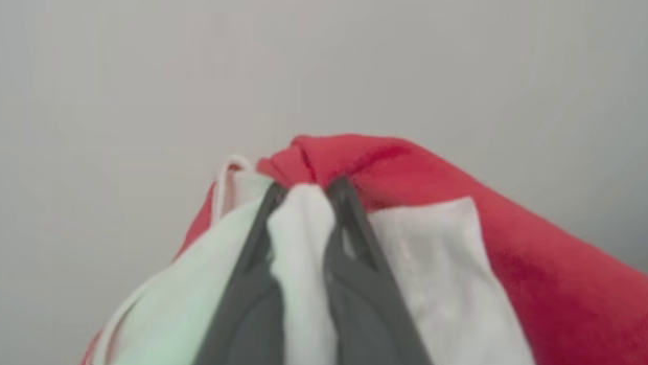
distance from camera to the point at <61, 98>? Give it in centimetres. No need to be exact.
50 centimetres
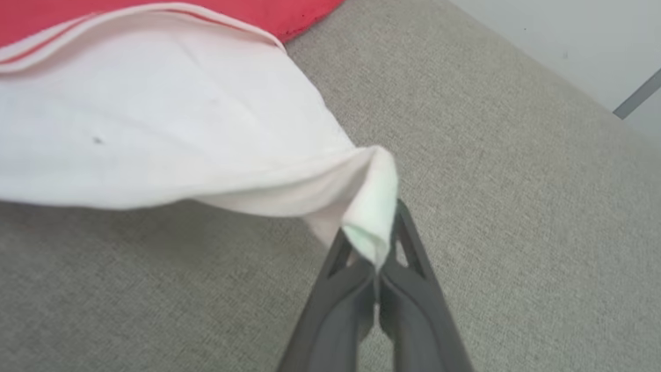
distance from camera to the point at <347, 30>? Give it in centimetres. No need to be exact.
29 centimetres
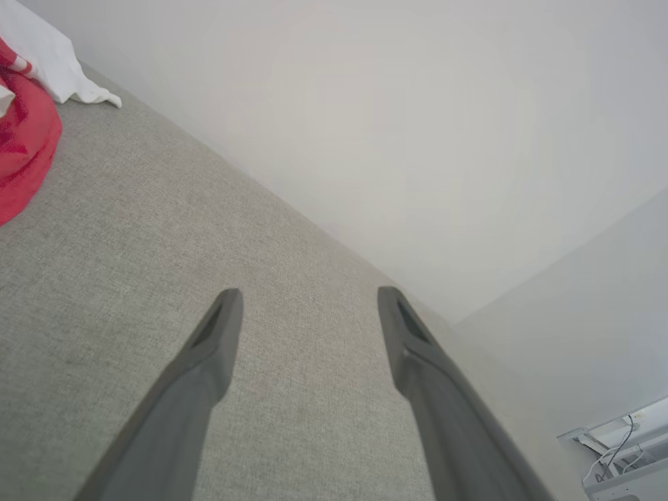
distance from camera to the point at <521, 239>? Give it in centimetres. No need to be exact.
72 centimetres
